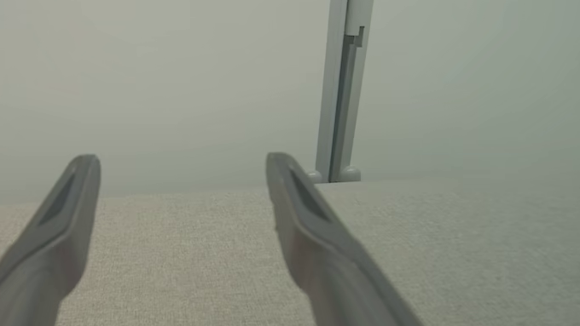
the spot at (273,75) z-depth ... 71 cm
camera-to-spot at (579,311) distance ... 34 cm
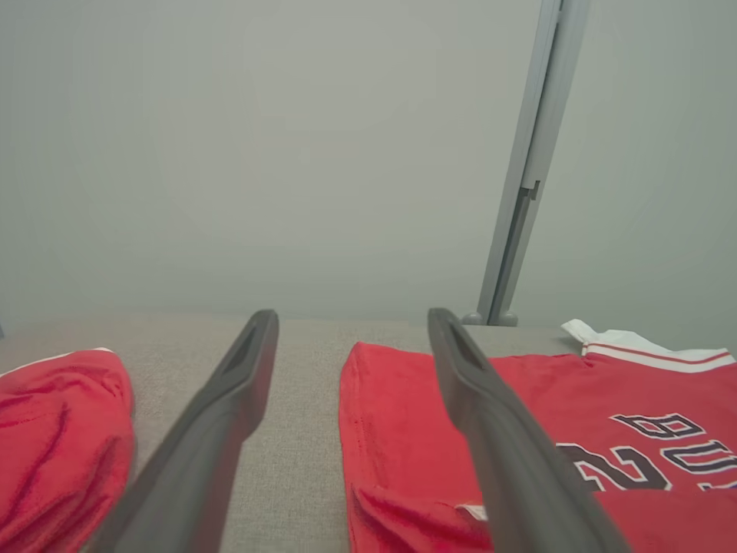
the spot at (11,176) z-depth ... 59 cm
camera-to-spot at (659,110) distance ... 62 cm
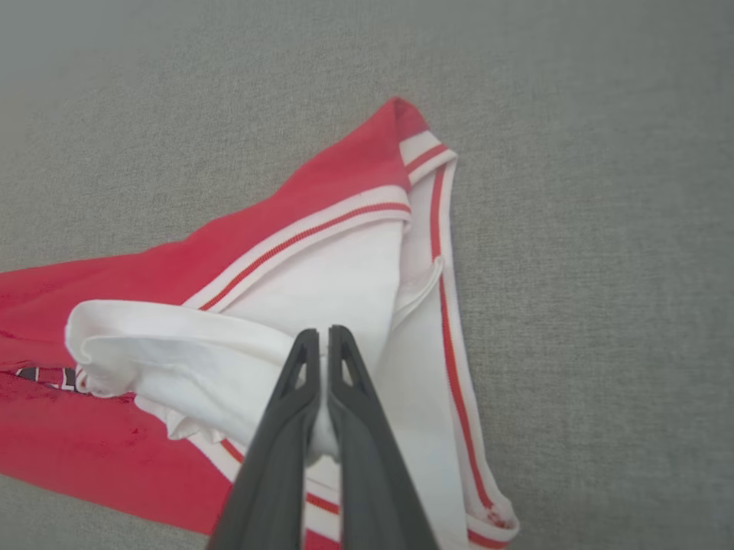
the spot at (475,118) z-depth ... 17 cm
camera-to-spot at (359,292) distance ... 13 cm
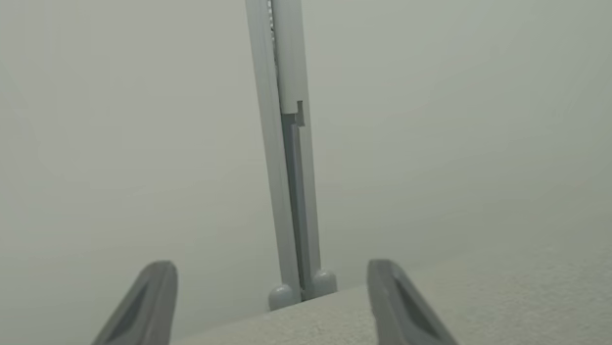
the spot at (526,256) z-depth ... 46 cm
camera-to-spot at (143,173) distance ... 59 cm
